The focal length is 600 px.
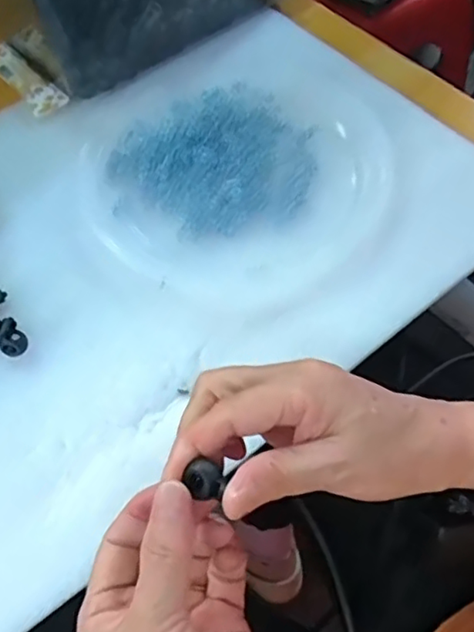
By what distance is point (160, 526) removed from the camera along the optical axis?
0.255 metres

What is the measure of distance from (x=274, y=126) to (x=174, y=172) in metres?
0.102

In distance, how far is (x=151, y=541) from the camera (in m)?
0.253

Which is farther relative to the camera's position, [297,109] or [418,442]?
[297,109]

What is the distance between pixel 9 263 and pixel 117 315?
96mm

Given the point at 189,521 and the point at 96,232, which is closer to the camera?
the point at 189,521

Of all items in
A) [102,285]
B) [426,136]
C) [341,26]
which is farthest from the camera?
[341,26]

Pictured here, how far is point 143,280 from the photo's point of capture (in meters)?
0.448

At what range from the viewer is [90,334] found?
0.430m

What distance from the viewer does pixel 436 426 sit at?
29.4cm

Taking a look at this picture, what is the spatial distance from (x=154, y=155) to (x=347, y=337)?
0.729 ft

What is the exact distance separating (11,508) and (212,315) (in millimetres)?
181

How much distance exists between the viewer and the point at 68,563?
0.352 metres

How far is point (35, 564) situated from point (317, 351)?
0.223 m

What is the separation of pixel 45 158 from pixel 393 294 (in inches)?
12.02

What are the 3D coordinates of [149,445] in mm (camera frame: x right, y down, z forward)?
(-56, 83, 388)

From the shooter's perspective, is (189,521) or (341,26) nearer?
(189,521)

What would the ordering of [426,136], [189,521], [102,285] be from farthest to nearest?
1. [426,136]
2. [102,285]
3. [189,521]

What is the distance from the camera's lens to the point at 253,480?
10.24 inches

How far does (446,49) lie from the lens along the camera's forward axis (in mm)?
786

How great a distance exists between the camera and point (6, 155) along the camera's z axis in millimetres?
504

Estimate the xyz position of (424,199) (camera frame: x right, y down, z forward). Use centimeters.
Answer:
(15.2, -9.5, 49.1)

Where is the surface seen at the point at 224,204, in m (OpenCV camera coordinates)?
(-0.010, -0.088, 0.475)
